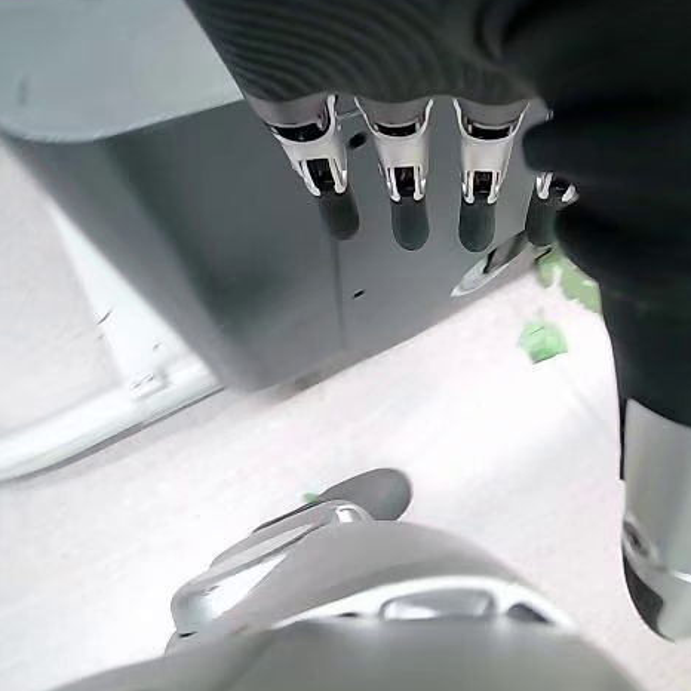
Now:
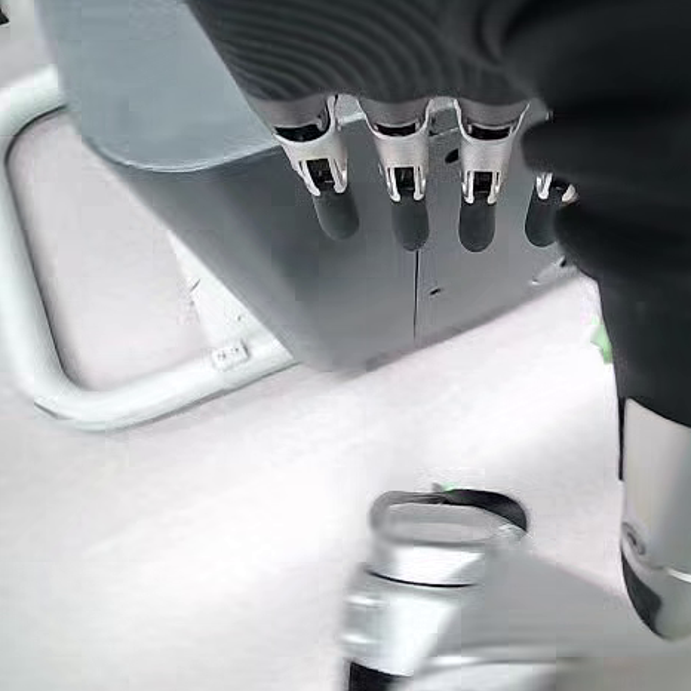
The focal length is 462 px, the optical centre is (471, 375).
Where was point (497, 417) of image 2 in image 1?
[436, 428]
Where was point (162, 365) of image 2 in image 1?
[69, 403]
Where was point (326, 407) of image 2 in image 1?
[256, 433]
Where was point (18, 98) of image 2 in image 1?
out of view
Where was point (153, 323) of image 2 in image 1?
[58, 360]
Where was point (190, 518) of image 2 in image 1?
[105, 567]
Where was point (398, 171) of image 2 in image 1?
on the gripper
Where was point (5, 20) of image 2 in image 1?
out of view
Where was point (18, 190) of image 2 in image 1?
out of view
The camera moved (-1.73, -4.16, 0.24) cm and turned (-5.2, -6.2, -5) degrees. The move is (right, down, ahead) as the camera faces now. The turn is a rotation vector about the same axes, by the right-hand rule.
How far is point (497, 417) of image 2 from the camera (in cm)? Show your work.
In image 1: (436, 428)
Lens distortion: small
Without the rotation = (436, 428) rotated by (5.2, 6.2, 5) degrees = (483, 385)
Shift in y = 385 - 417 = -32 px
Pixels from centre = 385 - 375 = 10 px
Depth = (focal length · move down - pixels from centre · move ahead) / shift = (462 · (-4.16) - 10 · 0.24) / (-32) = (-1921.92 - 2.4) / (-32) = -1924.32 / (-32) = 60.1 cm
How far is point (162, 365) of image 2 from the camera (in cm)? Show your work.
In image 1: (69, 403)
Lens distortion: small
Without the rotation = (69, 403) rotated by (5.2, 6.2, 5) degrees = (150, 330)
Shift in y = 330 - 365 = -35 px
Pixels from centre = 330 - 375 = -45 px
Depth = (focal length · move down - pixels from centre · move ahead) / shift = (462 · (-4.16) - (-45) · 0.24) / (-35) = (-1921.92 - (-10.8)) / (-35) = -1911.12 / (-35) = 54.6 cm
